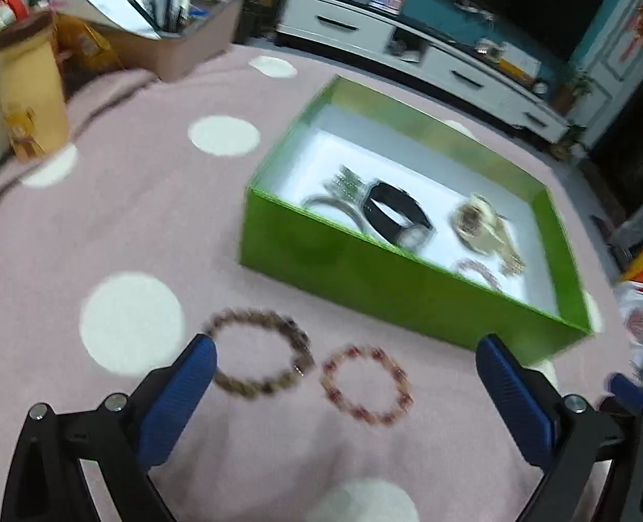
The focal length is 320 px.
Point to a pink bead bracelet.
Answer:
[480,270]

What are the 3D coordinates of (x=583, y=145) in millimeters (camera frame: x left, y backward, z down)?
(-2262, -1943, -981)

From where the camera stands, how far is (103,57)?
10.11 inches

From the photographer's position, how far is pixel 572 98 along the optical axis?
158.7cm

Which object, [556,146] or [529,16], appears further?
[556,146]

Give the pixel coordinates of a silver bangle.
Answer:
(333, 203)

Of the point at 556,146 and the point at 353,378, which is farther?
the point at 556,146

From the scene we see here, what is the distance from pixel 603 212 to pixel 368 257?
2808 mm

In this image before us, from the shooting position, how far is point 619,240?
157.3 cm

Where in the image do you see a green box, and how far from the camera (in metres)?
(376, 274), 0.187 metres

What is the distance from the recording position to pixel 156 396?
0.236 feet

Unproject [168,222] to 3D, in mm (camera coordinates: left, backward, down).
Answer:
(117, -222, -28)

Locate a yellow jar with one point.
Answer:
(33, 92)

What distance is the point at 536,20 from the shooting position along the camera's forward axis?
49.56 inches

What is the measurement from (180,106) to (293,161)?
0.17 meters

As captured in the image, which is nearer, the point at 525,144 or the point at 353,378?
the point at 353,378

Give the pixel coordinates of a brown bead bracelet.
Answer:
[259,355]

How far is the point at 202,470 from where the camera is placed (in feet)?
0.46

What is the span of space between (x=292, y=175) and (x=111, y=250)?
6.68 inches

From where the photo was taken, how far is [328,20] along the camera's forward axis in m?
1.37

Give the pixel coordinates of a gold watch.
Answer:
(480, 227)

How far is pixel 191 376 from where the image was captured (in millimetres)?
91

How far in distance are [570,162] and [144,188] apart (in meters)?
3.17
